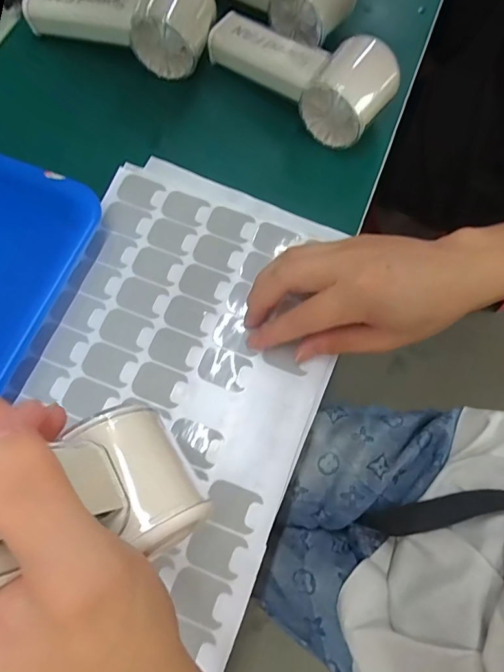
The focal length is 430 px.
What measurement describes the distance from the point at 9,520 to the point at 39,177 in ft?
0.907

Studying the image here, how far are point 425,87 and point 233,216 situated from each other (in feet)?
1.207

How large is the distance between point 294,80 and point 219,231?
0.441 ft

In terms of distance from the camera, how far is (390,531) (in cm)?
38.2

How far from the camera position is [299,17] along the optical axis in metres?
0.355

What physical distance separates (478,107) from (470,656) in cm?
57.6

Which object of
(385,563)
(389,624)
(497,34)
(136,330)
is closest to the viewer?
(136,330)

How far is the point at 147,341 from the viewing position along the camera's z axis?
29.4cm

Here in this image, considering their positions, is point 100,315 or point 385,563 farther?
point 385,563

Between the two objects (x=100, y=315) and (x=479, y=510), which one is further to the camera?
(x=479, y=510)

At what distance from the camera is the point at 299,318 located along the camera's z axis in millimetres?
270

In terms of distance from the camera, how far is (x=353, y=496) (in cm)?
38.1

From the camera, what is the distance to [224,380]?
289mm

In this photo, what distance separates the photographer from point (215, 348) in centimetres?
29.6

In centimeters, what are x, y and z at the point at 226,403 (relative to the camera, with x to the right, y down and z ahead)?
(-1.7, 4.5, 28.3)

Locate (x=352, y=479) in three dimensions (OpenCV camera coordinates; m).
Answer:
(0.089, 0.128, 0.383)

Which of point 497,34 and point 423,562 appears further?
point 497,34

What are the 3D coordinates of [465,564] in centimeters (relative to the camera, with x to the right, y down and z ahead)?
(16.7, 17.9, 33.5)

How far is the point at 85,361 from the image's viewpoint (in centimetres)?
28.8

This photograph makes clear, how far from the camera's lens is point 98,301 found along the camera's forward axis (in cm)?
30.2

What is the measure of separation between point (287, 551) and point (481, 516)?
17.1cm

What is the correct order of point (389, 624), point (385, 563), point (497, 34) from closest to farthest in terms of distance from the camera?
point (389, 624) < point (385, 563) < point (497, 34)

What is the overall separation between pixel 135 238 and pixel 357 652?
36.9 cm
